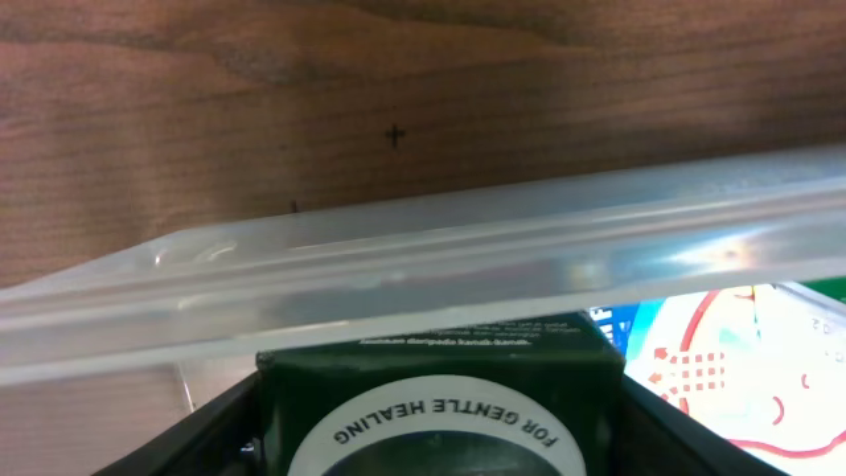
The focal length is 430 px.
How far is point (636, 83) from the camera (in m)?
0.126
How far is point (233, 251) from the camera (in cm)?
13.2
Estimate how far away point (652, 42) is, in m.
0.124
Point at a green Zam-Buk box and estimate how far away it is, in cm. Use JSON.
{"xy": [477, 401], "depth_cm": 7.2}
